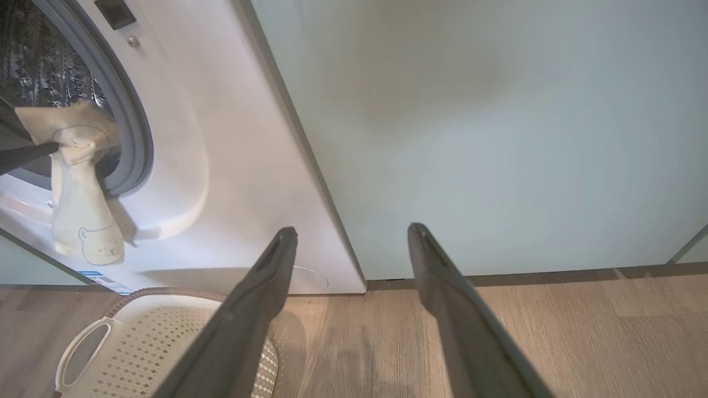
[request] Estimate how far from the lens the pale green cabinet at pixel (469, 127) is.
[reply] It's roughly 22.0 centimeters from the lens.
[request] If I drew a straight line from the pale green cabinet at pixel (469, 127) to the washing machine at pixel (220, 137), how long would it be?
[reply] It's about 21.8 centimeters.
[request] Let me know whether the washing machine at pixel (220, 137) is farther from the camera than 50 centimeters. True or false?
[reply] False
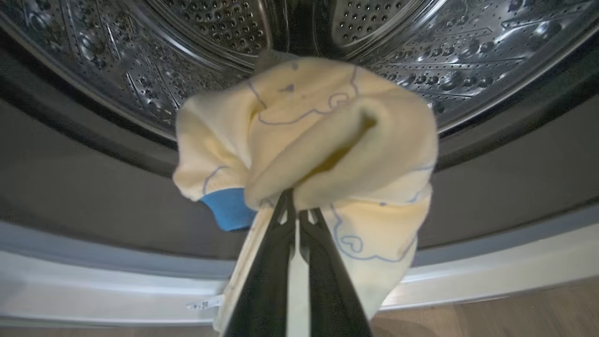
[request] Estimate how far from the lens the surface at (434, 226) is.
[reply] It's roughly 11.3 centimeters from the lens.
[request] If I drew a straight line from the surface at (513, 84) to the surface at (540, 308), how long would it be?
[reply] It's about 50.3 centimeters.
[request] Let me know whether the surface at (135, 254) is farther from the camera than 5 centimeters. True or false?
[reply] True
